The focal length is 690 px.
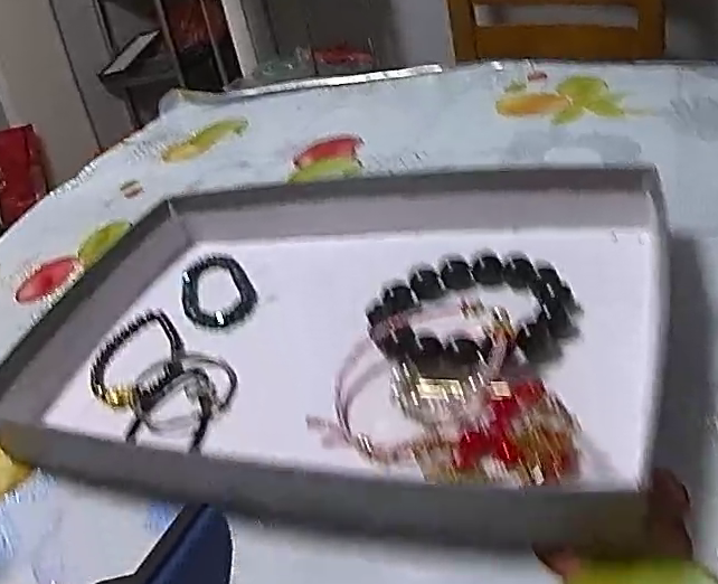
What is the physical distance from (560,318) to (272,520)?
5.45 inches

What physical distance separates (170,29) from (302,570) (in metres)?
2.57

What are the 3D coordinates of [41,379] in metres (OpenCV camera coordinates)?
(-0.167, 0.043, 0.330)

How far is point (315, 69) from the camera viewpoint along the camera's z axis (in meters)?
1.25

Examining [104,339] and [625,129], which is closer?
[104,339]

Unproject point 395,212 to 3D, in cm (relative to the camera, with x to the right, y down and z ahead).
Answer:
(1.9, -4.3, 36.9)

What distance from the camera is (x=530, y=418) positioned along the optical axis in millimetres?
233

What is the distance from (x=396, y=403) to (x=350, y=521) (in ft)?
0.20

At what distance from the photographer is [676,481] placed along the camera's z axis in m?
0.20

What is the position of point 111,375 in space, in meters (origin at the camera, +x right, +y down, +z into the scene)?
(-0.129, 0.041, 0.337)

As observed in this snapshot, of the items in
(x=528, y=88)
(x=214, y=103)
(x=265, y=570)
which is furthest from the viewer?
(x=214, y=103)

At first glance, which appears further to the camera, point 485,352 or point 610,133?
point 610,133

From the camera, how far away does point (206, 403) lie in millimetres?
297

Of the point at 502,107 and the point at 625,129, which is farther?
the point at 502,107

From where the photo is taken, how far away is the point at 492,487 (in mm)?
181

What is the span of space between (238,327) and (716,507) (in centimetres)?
23.6

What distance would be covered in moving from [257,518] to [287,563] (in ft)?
0.08

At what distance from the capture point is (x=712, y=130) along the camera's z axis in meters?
0.40

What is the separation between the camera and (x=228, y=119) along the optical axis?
2.138 feet

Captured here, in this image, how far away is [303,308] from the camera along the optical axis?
0.34 metres

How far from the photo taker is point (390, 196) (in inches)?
14.40

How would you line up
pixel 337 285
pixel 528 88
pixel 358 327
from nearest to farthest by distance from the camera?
1. pixel 358 327
2. pixel 337 285
3. pixel 528 88

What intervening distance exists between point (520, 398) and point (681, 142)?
0.26 m
